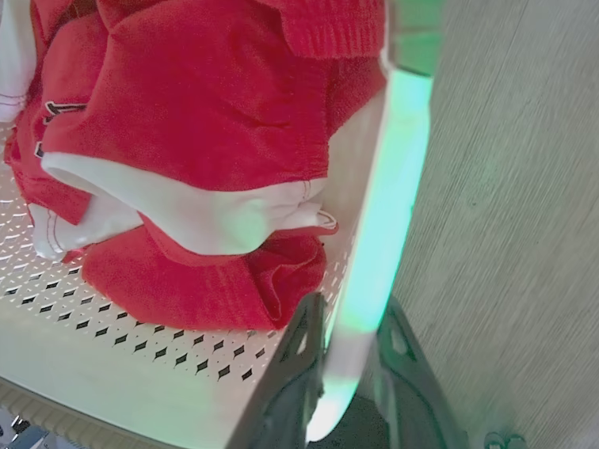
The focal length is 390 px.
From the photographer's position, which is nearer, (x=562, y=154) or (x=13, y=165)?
(x=13, y=165)

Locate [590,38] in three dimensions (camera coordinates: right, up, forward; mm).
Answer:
(237, 153, 295)

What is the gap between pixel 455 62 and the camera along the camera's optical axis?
0.339 m

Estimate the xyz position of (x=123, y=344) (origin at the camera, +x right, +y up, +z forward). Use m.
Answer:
(-0.087, -0.060, 0.201)

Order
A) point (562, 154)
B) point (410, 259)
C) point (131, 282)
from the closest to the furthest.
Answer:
point (131, 282), point (562, 154), point (410, 259)

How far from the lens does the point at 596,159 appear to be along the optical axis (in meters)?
0.314

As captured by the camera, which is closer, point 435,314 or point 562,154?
point 562,154

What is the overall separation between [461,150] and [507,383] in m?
0.253

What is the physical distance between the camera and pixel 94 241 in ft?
0.730

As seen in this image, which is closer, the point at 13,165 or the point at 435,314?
the point at 13,165

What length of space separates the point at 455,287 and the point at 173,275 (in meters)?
0.289

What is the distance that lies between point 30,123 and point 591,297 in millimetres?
449

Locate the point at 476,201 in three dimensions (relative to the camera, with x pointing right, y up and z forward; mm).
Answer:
(168, 22, 359)

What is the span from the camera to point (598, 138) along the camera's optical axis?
0.309 m

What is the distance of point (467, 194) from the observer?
14.20 inches

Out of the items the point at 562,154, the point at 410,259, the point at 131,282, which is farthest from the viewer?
the point at 410,259

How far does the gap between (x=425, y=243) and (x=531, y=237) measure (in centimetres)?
9.9

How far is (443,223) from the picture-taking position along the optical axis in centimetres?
37.5

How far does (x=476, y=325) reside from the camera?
38.7 cm

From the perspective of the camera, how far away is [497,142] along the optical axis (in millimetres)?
340

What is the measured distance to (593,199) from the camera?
321mm

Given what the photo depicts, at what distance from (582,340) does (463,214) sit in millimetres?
173

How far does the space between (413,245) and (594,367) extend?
0.721 ft
